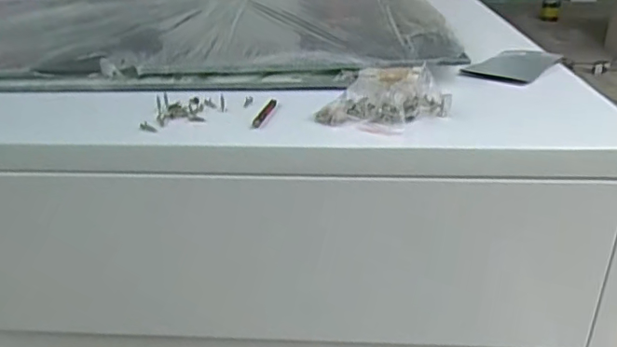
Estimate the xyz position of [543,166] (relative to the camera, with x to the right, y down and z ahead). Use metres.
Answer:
(0.185, -0.005, 0.426)

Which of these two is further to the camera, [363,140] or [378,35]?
[378,35]

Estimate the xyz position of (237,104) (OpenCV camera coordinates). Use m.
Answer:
(-0.065, -0.063, 0.496)

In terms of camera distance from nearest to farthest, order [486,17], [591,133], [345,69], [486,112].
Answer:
[591,133]
[486,112]
[345,69]
[486,17]

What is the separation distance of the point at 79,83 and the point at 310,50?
0.24 meters

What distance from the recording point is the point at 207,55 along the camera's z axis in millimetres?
585

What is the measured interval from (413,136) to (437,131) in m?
0.02

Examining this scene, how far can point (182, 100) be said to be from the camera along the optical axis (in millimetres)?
499

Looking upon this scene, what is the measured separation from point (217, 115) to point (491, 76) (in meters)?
0.28

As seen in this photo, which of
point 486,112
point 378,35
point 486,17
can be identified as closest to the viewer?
point 486,112

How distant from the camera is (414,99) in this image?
44.0cm

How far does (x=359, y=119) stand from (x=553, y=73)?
23.8 cm

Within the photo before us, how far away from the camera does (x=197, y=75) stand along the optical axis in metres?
0.55

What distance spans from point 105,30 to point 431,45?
1.379ft

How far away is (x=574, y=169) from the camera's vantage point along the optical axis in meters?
0.42

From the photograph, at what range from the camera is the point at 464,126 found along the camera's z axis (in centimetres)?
44.6

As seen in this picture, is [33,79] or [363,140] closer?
[363,140]

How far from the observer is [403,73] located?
52.5 centimetres

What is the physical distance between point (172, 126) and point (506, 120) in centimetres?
28.0

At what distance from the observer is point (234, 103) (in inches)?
19.64

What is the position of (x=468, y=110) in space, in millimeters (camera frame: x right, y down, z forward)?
(138, -55, 471)

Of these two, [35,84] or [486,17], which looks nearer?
[35,84]

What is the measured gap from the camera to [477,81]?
1.797 feet
